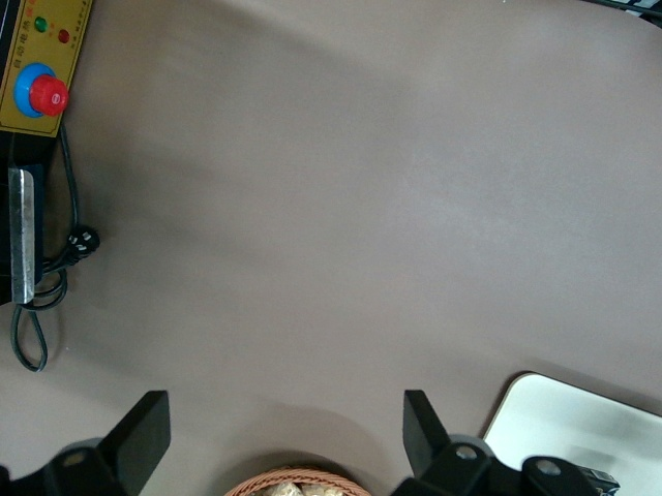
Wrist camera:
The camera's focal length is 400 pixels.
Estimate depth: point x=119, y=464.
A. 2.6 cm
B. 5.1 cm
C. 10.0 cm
C.

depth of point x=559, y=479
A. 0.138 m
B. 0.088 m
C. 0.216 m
B.

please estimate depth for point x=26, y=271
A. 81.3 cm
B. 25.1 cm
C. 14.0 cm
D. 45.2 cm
D.

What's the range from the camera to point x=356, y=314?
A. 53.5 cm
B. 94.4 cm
A.

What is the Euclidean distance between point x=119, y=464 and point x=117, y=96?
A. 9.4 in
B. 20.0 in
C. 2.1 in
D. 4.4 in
B.

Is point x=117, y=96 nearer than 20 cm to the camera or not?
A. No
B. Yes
A.

